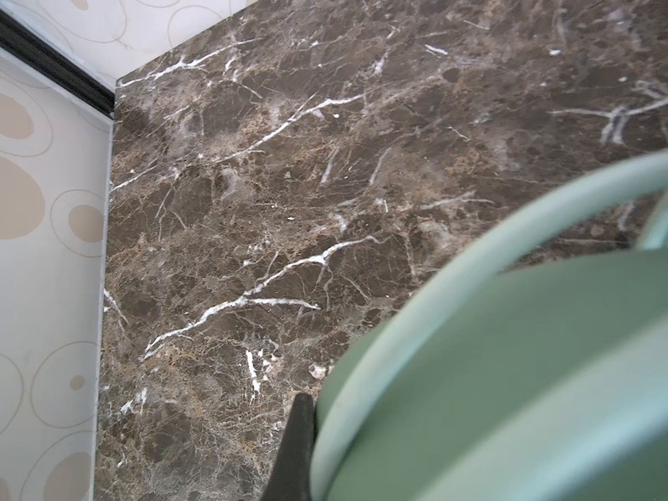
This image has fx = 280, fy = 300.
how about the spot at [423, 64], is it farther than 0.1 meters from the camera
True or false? true
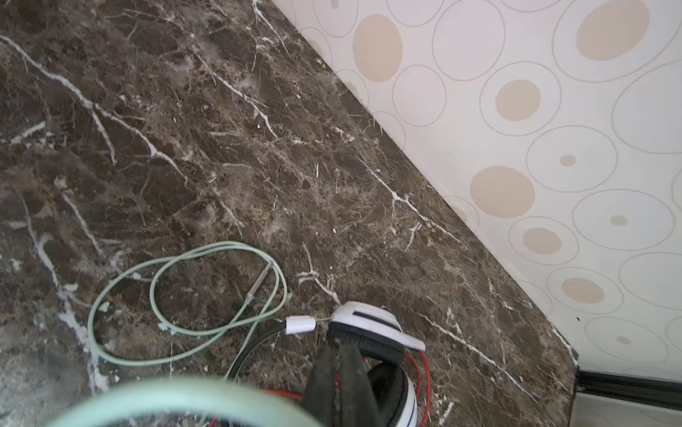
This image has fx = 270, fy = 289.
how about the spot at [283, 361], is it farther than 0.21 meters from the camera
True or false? true
